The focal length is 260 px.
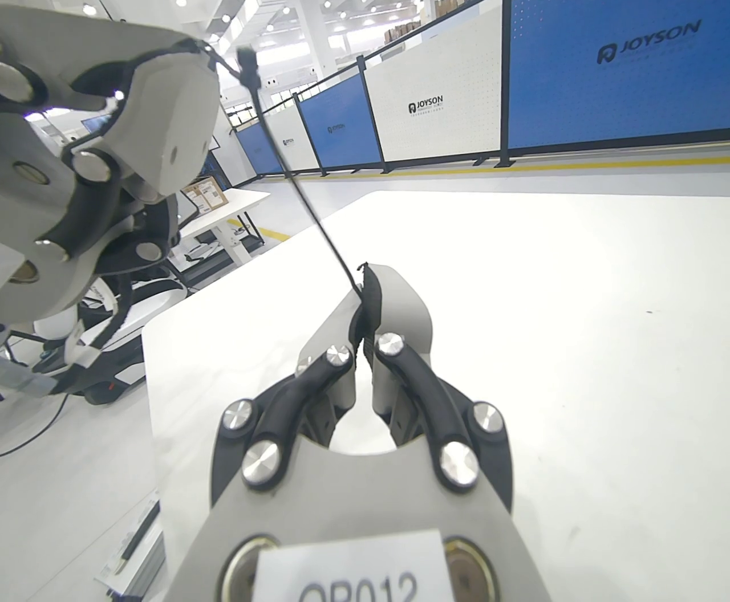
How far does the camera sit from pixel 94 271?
0.105 metres

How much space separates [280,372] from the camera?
276 mm

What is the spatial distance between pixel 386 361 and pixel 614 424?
181 mm

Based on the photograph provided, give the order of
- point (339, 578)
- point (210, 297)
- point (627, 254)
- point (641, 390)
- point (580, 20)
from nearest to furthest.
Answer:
point (339, 578) → point (641, 390) → point (627, 254) → point (210, 297) → point (580, 20)

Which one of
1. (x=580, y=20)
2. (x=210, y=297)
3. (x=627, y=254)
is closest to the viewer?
(x=627, y=254)

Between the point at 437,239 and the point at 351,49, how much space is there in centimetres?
543.1

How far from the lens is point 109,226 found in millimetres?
92

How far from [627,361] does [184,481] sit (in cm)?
36.5

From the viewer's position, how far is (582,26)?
2.651ft

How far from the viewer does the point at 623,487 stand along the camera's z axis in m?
0.140

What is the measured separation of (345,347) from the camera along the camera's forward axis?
0.082m

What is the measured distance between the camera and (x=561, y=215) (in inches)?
13.34

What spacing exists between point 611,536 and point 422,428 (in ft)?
0.495

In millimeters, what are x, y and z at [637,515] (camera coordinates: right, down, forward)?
(132, 121, 131)

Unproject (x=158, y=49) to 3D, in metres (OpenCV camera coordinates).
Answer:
(-0.068, -0.071, 0.077)

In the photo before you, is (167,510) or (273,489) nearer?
(273,489)

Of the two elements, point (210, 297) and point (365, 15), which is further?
point (365, 15)

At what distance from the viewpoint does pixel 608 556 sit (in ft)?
0.406

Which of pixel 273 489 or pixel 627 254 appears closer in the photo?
pixel 273 489

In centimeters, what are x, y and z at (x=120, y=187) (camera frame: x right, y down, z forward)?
(-8.9, -3.2, 8.6)

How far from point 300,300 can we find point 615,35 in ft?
3.916

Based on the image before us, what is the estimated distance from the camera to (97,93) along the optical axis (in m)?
0.082

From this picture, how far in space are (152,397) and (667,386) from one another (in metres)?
0.490
